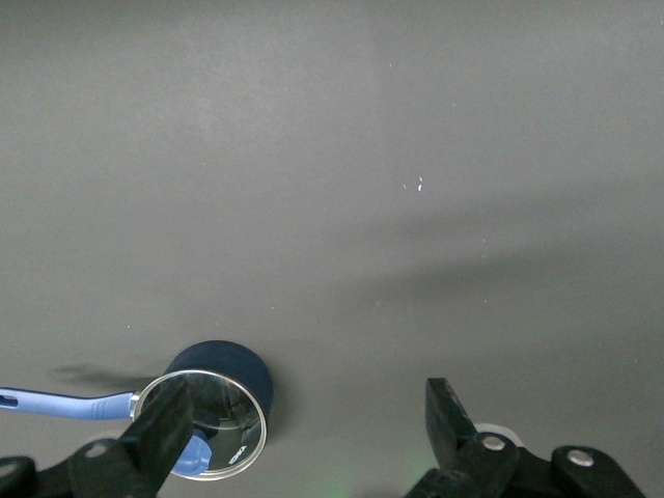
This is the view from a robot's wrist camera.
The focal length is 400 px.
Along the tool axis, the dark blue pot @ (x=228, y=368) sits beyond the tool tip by 350 millimeters.
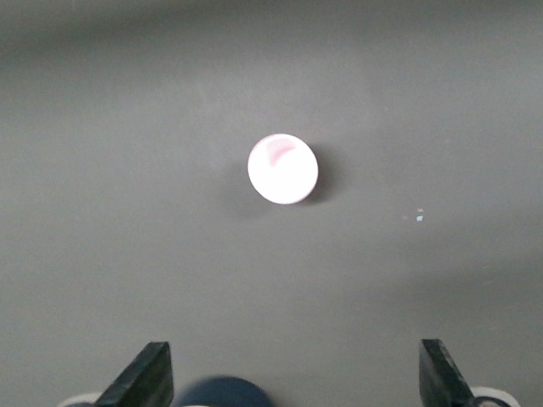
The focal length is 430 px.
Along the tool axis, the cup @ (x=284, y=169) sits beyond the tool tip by 392 millimeters.
